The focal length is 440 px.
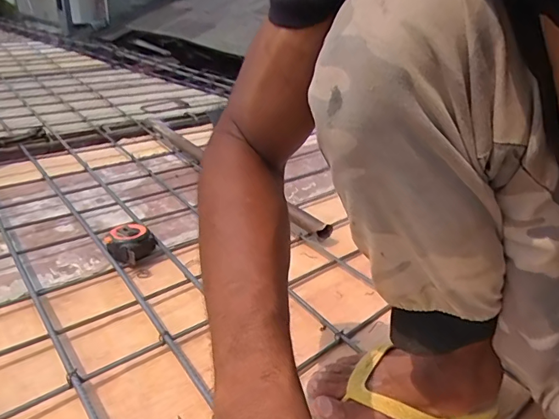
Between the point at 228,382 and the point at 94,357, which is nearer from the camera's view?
the point at 228,382

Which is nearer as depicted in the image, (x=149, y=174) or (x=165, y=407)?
(x=165, y=407)

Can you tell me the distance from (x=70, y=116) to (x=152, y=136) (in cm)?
36.0

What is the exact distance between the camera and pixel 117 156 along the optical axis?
114.9 centimetres

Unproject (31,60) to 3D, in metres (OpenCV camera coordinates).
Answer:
(-1.231, -0.743, 2.180)

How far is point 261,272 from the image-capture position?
0.293 m

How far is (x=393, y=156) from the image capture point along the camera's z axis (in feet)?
0.800

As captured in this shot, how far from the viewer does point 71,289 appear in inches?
25.81

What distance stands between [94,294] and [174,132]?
27.28 inches

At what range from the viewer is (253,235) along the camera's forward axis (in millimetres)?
310

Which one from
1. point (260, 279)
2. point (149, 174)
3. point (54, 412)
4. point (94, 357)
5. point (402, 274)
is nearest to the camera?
point (260, 279)

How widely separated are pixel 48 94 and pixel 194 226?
3.890 ft

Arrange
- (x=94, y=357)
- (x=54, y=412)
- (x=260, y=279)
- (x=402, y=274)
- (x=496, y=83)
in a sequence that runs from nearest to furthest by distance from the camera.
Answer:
(x=496, y=83)
(x=260, y=279)
(x=402, y=274)
(x=54, y=412)
(x=94, y=357)

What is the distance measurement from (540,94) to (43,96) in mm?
1810

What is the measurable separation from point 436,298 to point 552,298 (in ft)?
0.259

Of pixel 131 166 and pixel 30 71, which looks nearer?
pixel 131 166

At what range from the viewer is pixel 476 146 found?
0.764ft

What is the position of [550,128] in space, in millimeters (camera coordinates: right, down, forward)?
(144, -43, 233)

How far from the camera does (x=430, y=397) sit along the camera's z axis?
1.476ft

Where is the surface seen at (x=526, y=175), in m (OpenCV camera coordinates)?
(0.140, -0.019, 0.249)

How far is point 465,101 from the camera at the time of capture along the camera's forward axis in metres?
0.220

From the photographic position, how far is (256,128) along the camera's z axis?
1.056 feet

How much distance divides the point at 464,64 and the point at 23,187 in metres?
0.978
